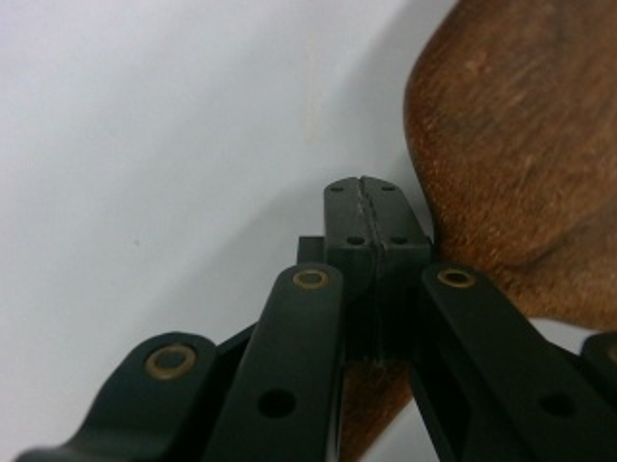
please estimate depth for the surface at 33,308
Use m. 0.133
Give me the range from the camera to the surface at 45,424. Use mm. 135
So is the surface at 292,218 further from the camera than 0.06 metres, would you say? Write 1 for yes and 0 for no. 1
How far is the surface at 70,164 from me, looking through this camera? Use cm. 12.8
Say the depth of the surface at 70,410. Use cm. 13.3
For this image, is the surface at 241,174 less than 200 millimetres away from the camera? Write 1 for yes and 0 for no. 1
